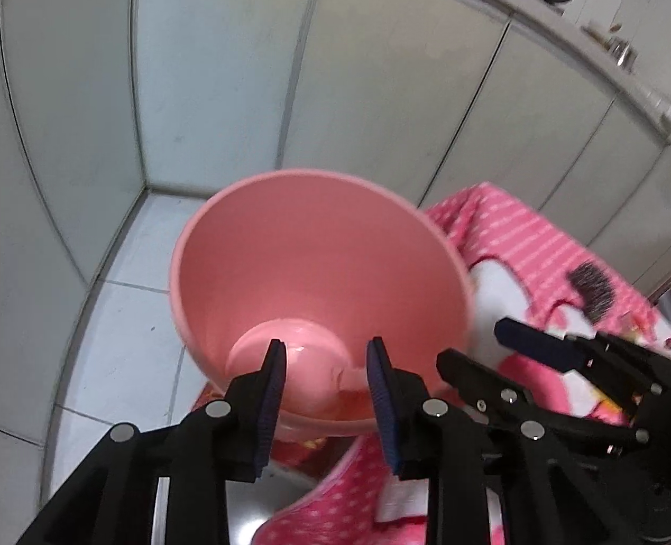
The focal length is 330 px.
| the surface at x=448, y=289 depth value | 25.8 centimeters |
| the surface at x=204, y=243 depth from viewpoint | 23.5 centimeters |
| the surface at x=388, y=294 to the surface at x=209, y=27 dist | 61.4 centimeters |
